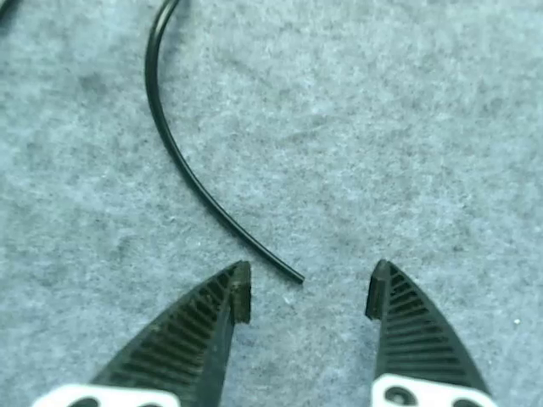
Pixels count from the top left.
Pixel (328, 209) is how far from the camera? Roughly is fine. Spell it out. Answer: fourteen centimetres
Estimate depth: pixel (215, 177). Roughly is fine. Spell it out. Answer: thirteen centimetres
Give me the depth of pixel (8, 337). Roughly is fine. Spell it out. Answer: thirteen centimetres
